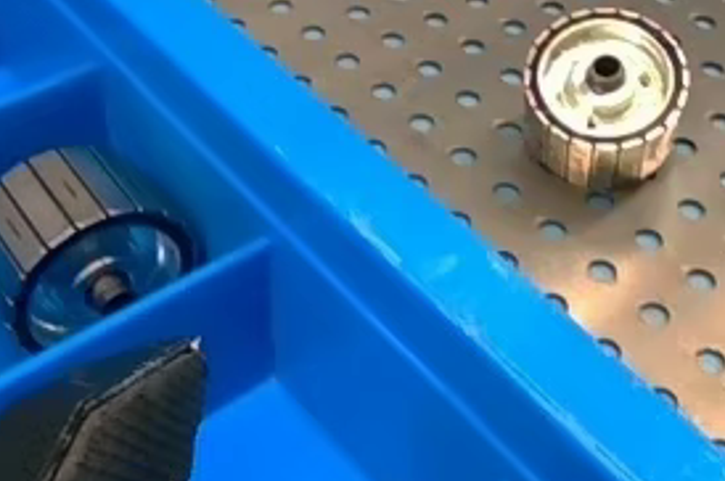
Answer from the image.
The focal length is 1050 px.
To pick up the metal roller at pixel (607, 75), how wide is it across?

About 3.8 centimetres

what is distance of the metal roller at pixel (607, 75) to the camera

About 25.0 centimetres

